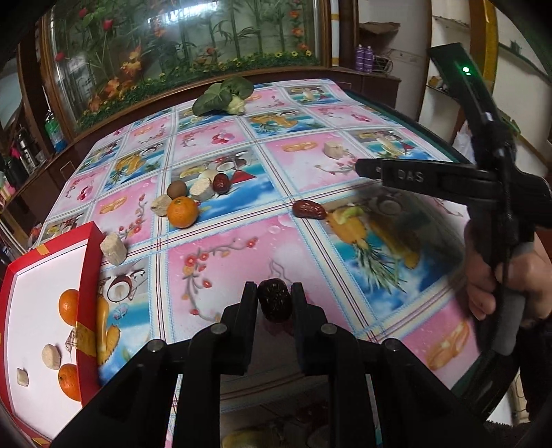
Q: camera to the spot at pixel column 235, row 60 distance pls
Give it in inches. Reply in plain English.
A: Roughly 38 inches from the viewpoint.
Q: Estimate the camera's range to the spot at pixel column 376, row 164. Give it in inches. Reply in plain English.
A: Depth: 6 inches.
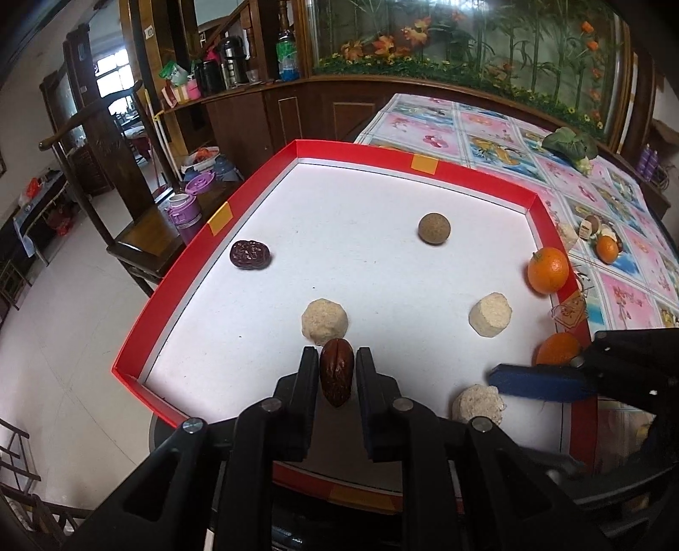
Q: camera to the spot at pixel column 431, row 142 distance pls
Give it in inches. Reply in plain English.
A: Roughly 13 inches from the viewpoint.
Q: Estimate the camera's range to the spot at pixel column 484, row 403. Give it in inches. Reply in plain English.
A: Depth: 4 inches.
